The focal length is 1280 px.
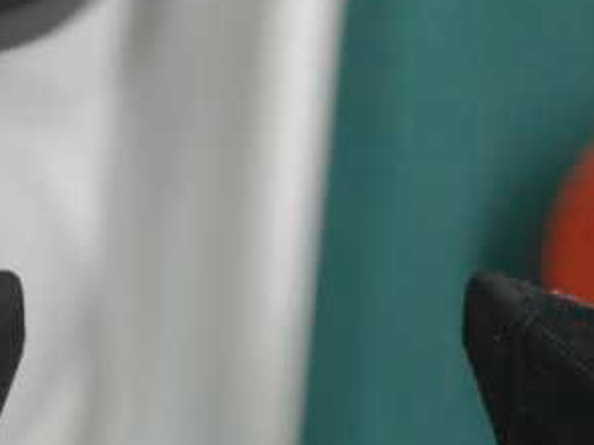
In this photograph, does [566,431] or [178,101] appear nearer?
[566,431]

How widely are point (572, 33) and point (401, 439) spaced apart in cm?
8.5

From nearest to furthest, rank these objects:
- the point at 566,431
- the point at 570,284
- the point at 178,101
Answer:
the point at 566,431 → the point at 570,284 → the point at 178,101

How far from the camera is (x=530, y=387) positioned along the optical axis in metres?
0.136

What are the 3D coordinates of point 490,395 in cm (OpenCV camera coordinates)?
(2.3, 2.1, 15.4)

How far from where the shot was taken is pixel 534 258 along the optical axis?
244 millimetres

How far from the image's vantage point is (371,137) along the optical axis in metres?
0.248

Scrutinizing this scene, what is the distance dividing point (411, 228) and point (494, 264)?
0.017m

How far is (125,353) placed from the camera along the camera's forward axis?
23.7cm

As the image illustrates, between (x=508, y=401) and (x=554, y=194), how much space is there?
107 mm

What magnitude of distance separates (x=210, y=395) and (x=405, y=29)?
8.1cm

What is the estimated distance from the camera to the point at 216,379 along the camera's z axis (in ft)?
0.750

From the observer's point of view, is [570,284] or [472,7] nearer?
[570,284]

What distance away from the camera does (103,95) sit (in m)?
0.246

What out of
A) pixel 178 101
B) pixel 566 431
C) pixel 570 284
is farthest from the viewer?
pixel 178 101

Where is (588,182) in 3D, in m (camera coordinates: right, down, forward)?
(0.051, -0.007, 0.228)

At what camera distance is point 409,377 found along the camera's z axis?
0.239 m

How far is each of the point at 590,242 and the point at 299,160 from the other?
0.056m

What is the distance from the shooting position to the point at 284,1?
20.9 centimetres

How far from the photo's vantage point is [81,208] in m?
0.242

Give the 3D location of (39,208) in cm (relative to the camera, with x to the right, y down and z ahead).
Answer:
(-4.7, -0.3, 23.4)

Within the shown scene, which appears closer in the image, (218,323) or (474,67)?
(218,323)

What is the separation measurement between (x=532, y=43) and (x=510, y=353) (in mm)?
121
